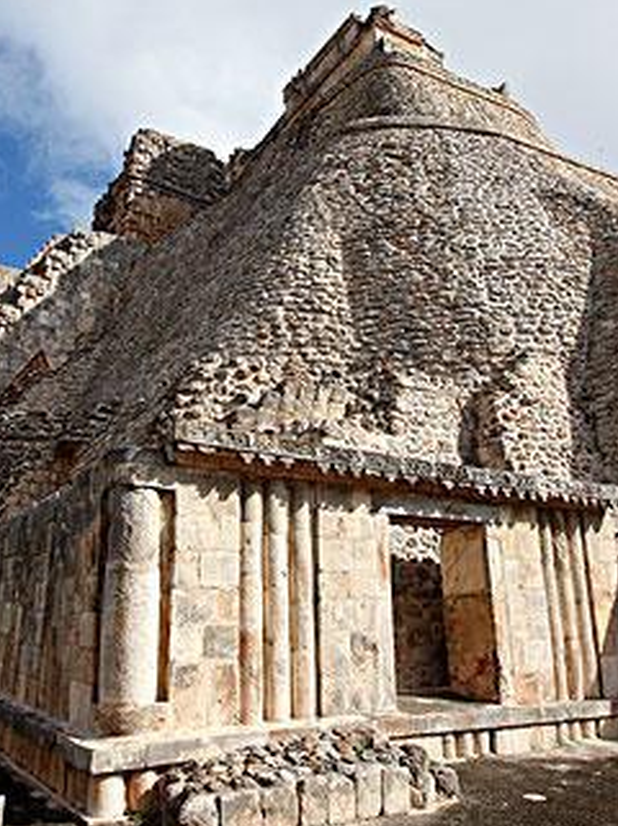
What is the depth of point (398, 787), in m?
5.19
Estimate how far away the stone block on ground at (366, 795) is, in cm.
507.4
